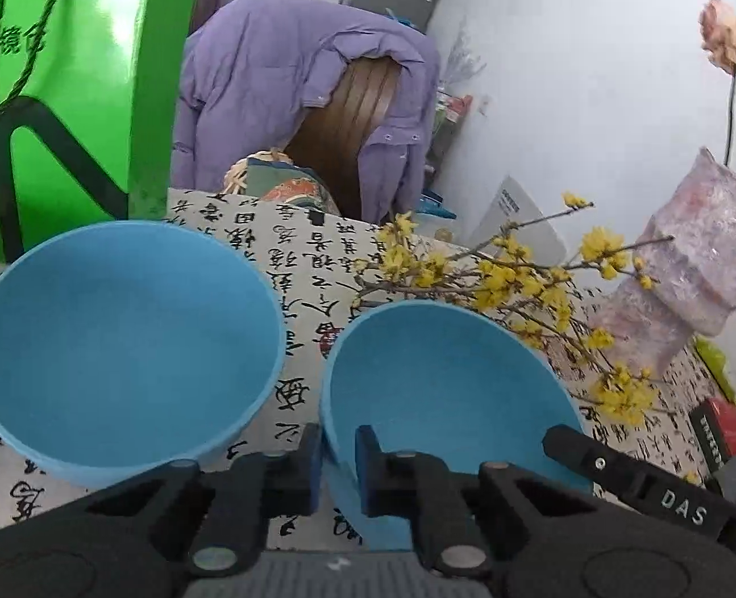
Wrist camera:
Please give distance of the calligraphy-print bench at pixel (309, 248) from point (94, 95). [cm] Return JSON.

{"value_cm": 22.1}

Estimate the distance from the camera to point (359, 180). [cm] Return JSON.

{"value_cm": 89.2}

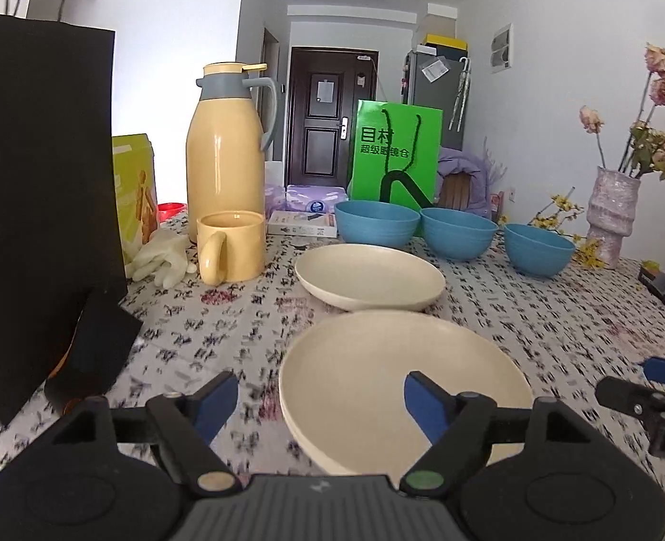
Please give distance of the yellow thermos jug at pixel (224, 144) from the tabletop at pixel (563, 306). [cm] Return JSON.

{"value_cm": 59.7}

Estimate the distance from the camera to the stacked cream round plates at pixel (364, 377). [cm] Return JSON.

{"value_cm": 28.8}

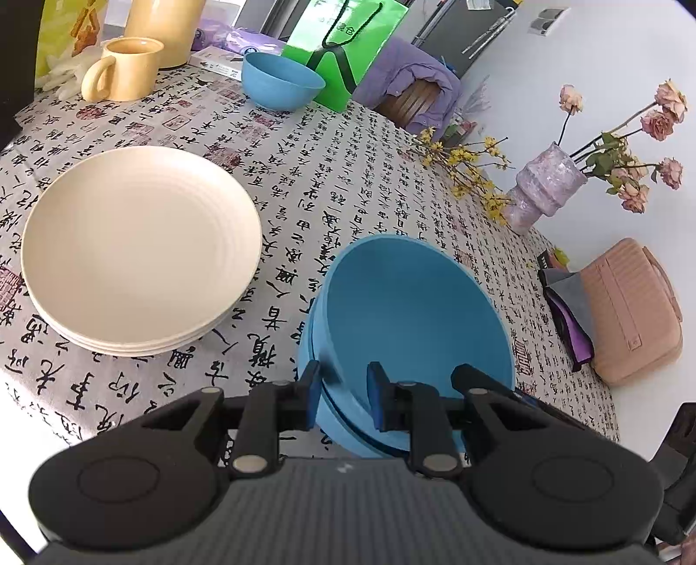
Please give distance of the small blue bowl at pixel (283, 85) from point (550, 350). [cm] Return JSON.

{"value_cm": 63.2}

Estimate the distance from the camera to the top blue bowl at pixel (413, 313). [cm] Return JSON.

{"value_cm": 24.8}

